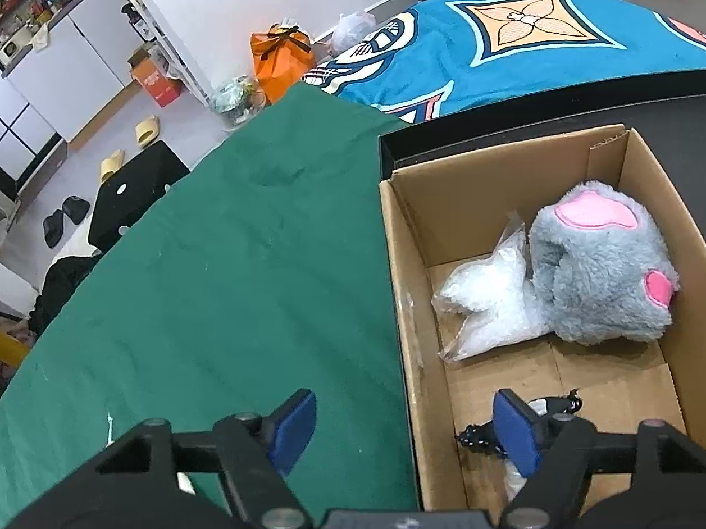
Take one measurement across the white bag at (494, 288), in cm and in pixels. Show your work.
Actual span ≈ 6.1 cm
Opposite edges: (433, 305), (530, 279)
Apparent span = √((530 - 433)² + (305 - 279)²) = 100 px
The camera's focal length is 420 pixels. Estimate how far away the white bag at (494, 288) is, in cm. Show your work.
Depth = focal length × actual span / apparent span = 420 × 6.1 / 100 = 25.6 cm
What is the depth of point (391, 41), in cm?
49.0
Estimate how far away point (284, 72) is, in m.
1.132
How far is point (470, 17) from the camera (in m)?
0.475
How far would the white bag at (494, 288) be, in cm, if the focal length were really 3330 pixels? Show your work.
Depth = focal length × actual span / apparent span = 3330 × 6.1 / 100 = 203.1 cm
